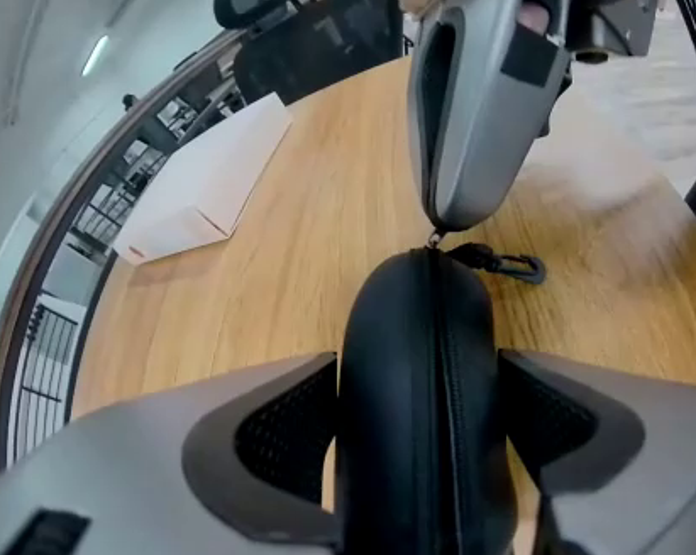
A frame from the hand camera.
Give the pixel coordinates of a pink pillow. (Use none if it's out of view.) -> none
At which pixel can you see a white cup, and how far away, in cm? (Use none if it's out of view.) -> none
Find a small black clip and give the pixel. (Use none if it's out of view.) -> (505, 268)
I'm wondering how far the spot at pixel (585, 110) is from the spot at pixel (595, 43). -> 13.9 centimetres
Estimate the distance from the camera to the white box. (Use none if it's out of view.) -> 26.6 centimetres
